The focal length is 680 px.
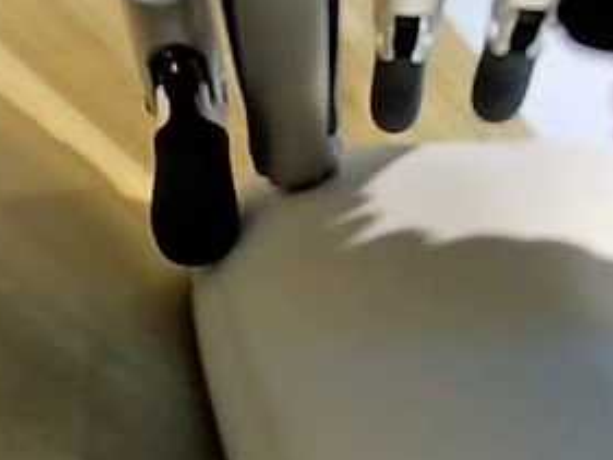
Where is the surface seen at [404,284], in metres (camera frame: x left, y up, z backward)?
(-0.016, -0.009, -0.108)

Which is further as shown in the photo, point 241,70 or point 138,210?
point 138,210

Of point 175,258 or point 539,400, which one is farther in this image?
point 175,258

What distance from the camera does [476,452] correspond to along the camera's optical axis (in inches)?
3.34

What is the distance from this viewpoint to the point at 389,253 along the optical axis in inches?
4.49

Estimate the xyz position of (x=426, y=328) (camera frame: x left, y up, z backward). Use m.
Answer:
(-0.018, -0.015, -0.101)

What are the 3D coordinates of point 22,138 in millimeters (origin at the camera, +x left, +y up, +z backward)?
(49, 16, -128)

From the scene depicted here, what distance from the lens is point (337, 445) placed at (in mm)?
92

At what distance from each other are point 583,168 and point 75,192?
93 mm

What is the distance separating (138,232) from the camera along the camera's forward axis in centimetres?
13.8

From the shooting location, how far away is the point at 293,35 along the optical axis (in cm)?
9.6

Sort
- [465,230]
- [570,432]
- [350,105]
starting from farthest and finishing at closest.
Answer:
[350,105], [465,230], [570,432]

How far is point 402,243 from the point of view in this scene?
11.6cm

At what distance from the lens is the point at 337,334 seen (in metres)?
0.10

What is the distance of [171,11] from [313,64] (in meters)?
0.02

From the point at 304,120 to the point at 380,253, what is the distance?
26 millimetres

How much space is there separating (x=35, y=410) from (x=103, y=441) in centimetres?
1.1

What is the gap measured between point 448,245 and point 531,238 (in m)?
0.01

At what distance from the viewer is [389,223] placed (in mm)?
120

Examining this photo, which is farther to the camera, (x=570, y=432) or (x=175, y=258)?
(x=175, y=258)

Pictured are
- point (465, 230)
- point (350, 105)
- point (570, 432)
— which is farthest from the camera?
point (350, 105)

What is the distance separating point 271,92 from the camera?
109 mm
